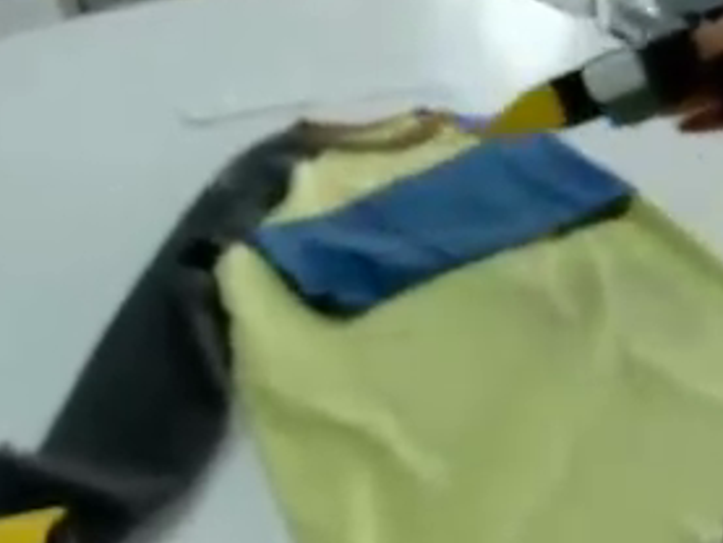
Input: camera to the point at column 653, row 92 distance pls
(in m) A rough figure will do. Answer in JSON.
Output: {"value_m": 0.28}
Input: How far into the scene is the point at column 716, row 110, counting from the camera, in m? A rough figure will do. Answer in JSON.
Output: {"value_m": 0.28}
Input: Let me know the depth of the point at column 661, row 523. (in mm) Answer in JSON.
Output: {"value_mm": 210}
